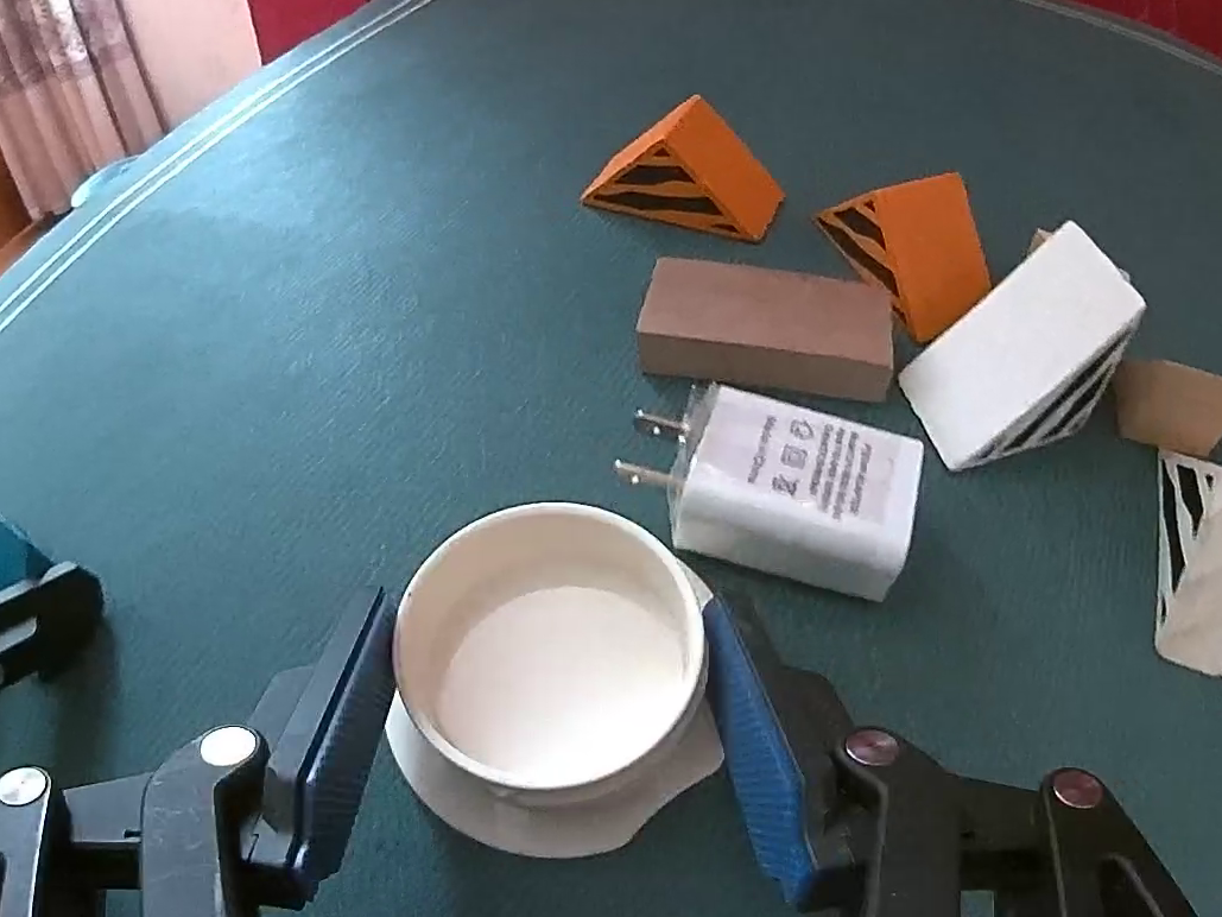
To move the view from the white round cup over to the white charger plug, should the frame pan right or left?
right
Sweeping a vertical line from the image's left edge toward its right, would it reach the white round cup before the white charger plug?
yes
